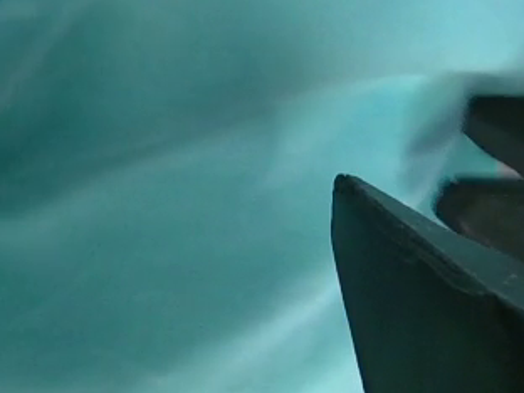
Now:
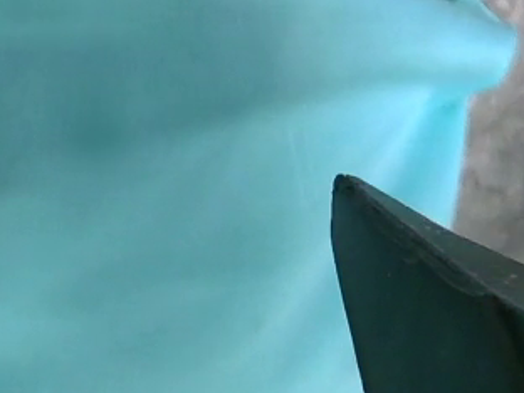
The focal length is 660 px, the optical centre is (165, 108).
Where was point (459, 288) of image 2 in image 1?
on the gripper
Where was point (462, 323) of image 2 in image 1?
on the gripper
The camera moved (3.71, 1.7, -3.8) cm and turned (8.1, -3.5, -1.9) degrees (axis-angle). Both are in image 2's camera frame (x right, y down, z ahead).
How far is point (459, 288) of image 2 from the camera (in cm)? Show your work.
Match in image 1: it moves with the camera, so can't triangulate
Estimated depth ≈ 8.5 cm
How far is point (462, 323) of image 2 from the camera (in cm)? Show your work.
Match in image 1: it moves with the camera, so can't triangulate
Estimated depth ≈ 8.3 cm
